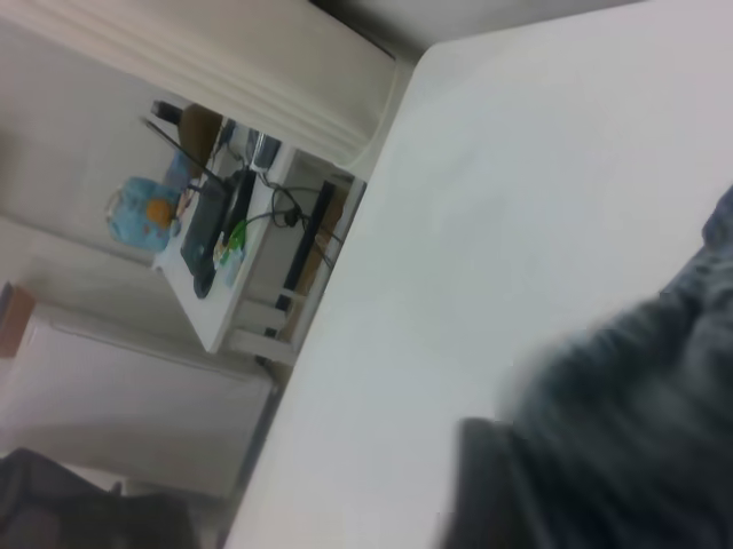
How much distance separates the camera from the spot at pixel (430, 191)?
About 23.1 inches
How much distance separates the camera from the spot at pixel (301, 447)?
About 26.0 inches
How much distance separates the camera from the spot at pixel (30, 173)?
About 113.1 inches
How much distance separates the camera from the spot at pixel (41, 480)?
About 103.9 inches
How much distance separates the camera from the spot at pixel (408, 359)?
About 21.0 inches
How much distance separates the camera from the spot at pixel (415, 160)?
About 24.8 inches
